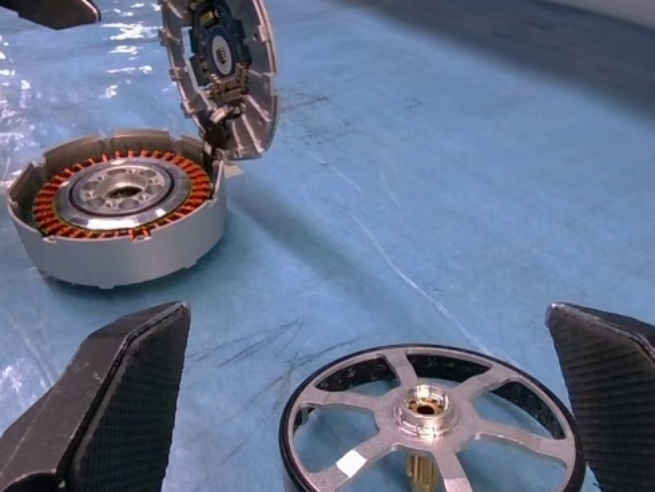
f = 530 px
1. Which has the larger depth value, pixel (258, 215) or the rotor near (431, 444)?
Pixel (258, 215)
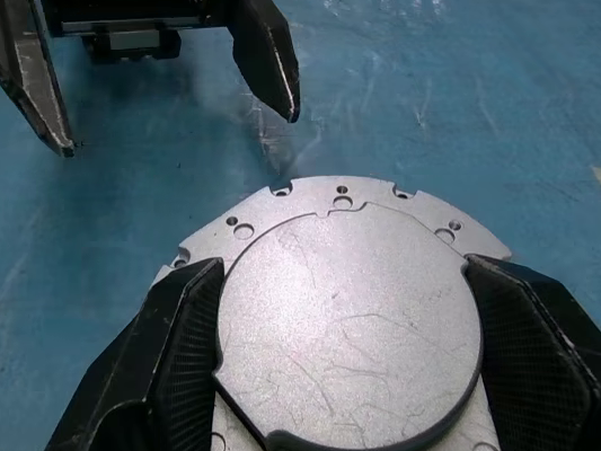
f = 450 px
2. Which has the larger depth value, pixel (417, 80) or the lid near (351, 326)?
Pixel (417, 80)
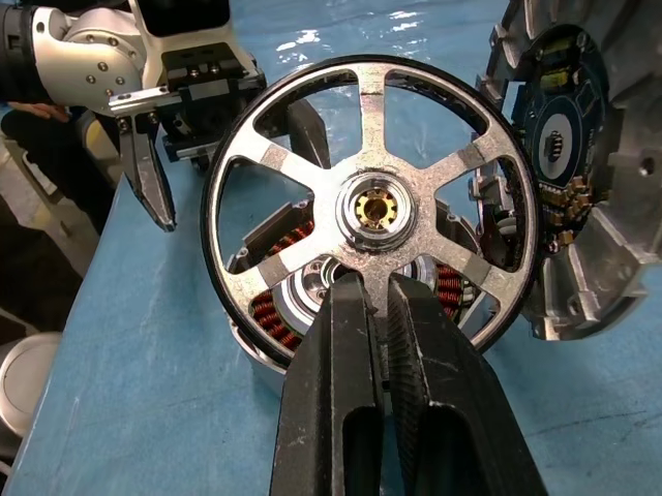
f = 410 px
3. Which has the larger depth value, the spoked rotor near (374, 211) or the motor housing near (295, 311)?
The motor housing
